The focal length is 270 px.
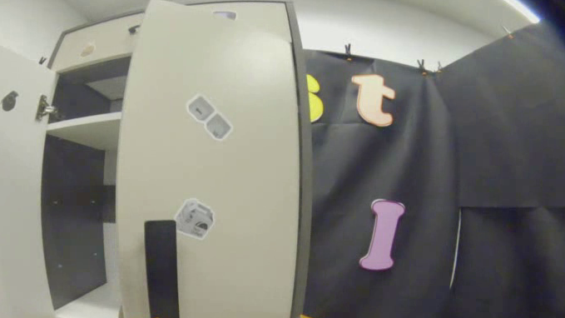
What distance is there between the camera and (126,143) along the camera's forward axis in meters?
0.279

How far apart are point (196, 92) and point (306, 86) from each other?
18.6 cm

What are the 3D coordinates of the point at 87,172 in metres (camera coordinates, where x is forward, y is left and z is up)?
(0.543, 0.484, -0.013)

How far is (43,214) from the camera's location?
350 mm

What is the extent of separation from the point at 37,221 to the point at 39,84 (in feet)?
1.029

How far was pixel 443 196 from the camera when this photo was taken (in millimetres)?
988

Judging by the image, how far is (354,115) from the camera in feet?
3.619

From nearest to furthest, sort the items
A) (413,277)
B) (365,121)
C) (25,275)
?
(25,275) → (413,277) → (365,121)

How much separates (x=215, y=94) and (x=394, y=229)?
866 mm

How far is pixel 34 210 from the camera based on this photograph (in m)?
0.321

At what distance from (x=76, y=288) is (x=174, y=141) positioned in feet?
1.610

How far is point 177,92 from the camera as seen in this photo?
328 millimetres

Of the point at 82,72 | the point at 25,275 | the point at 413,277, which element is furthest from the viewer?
the point at 413,277

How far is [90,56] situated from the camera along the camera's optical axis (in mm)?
409

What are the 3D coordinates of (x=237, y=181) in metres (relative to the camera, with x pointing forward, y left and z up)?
(0.347, 0.059, -0.033)

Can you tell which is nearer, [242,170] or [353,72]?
[242,170]

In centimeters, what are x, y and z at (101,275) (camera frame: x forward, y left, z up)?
(53.0, 48.5, -34.3)

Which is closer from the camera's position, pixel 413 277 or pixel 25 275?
pixel 25 275

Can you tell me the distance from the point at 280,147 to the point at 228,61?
0.562ft

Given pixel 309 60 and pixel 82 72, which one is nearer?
pixel 82 72

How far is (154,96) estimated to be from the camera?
12.20 inches

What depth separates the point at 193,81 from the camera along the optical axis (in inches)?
13.56

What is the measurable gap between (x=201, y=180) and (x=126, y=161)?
0.099 m
